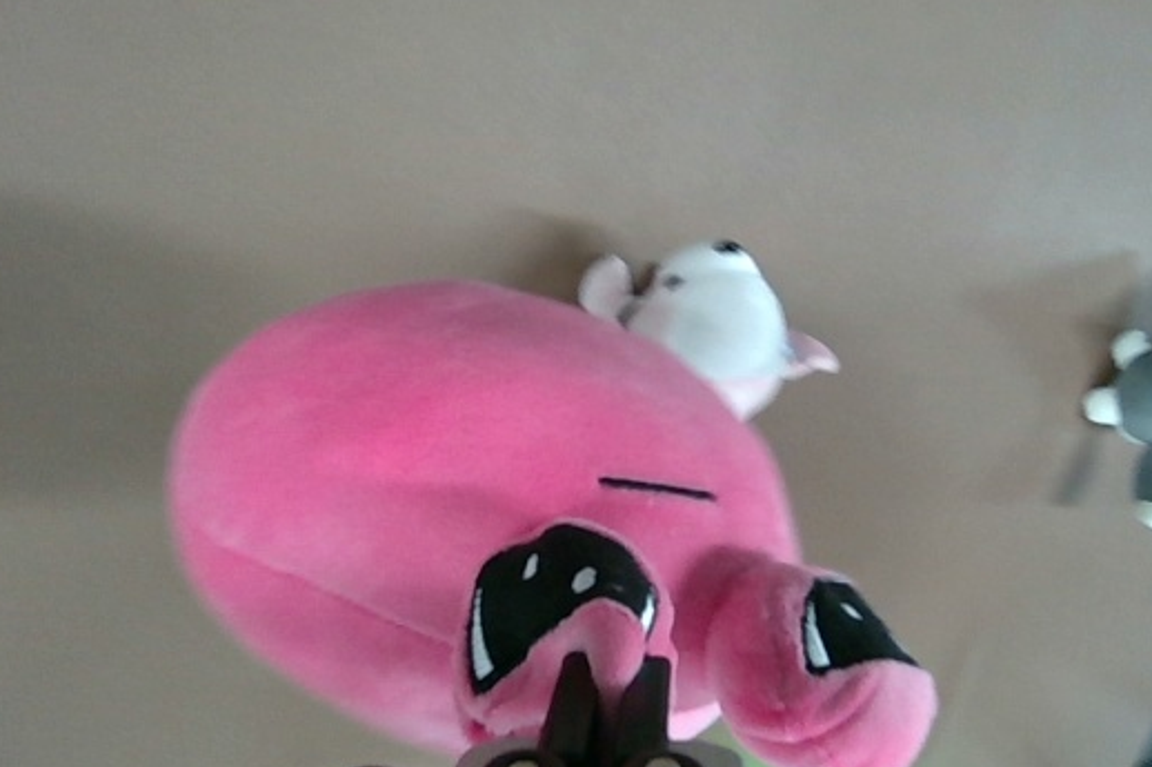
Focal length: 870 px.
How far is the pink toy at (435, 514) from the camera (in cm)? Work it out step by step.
True span ~ 15.3 cm
Edges: (170, 492), (795, 545)
Span in the image = sqrt((795 - 170)**2 + (545 - 492)**2) = 627 px
Depth = focal length * true span / span in the image = 870 * 15.3 / 627 = 21.2 cm
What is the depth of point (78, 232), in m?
0.456
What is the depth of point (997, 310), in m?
0.828
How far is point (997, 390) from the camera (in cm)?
86.9
